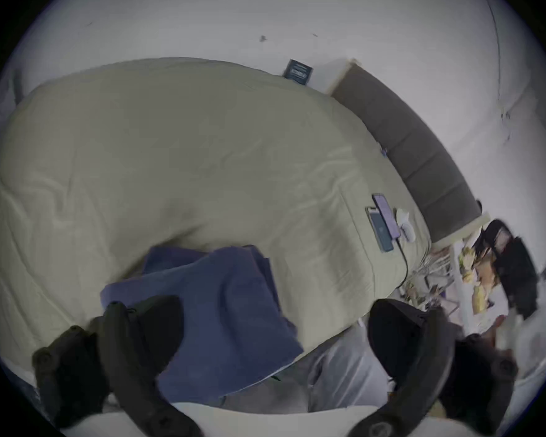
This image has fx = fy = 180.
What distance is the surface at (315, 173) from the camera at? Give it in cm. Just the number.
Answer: 42.4
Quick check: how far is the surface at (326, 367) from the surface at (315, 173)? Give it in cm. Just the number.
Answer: 43.1
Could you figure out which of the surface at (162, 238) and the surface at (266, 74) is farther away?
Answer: surface at (266, 74)
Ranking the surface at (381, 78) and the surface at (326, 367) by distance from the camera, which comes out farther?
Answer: surface at (381, 78)
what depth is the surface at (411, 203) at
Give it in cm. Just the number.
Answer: 61.1
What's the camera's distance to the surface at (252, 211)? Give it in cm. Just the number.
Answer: 29.6
